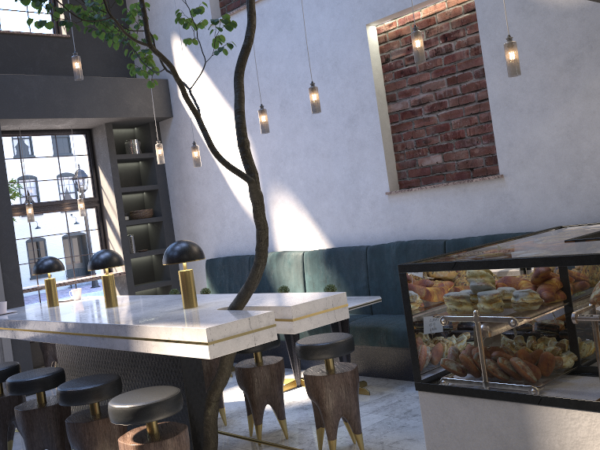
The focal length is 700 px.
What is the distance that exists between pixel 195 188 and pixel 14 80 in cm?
248

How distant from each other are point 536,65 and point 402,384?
277 centimetres

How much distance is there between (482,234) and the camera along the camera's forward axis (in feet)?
19.4

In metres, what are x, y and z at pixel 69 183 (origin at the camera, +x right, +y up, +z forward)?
(-2.92, 0.52, 8.74)

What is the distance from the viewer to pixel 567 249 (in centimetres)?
226

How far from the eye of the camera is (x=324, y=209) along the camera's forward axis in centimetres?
721

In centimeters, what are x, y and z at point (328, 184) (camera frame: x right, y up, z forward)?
(29, 41, 713)

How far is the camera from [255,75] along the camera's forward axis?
7.75m

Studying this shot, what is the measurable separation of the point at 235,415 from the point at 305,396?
0.64 m

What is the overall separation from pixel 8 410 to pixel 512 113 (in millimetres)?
4398

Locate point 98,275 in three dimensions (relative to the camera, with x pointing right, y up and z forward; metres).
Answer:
(-2.51, -0.63, 8.61)

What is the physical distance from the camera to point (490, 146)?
5931mm

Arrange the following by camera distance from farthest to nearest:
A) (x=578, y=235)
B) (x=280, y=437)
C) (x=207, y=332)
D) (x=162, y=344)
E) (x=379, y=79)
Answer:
(x=379, y=79)
(x=280, y=437)
(x=162, y=344)
(x=207, y=332)
(x=578, y=235)

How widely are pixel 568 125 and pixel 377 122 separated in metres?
1.84

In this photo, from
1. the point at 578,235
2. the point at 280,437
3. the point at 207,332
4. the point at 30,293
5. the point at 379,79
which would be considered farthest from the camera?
the point at 30,293

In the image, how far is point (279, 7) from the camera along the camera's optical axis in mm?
7342

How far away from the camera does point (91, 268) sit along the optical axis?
4.89 meters

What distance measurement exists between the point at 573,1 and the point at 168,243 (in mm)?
5823

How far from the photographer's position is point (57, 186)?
8626 millimetres

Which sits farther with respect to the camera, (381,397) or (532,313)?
(381,397)

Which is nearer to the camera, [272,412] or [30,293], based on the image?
[272,412]

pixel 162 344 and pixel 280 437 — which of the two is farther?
pixel 280 437

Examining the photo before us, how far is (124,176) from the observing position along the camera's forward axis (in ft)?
30.4
